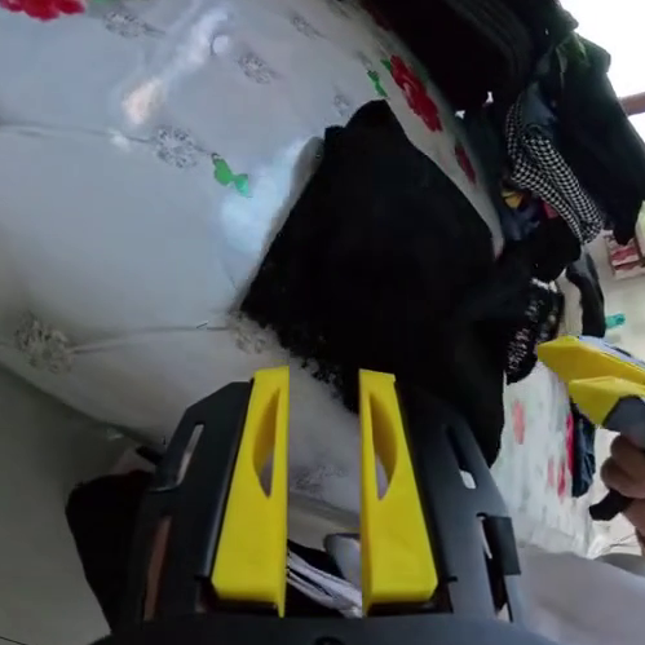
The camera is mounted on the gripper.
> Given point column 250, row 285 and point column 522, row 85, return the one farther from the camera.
That's point column 522, row 85.
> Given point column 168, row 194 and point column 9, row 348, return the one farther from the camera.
That's point column 168, row 194.
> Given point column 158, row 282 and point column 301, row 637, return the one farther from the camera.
That's point column 158, row 282.
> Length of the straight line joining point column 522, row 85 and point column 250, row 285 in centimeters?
Approximately 81.1 cm.
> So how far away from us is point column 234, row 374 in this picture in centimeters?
Maybe 24.4 cm.
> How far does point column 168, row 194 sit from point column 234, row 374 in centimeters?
It's about 13.3 cm.
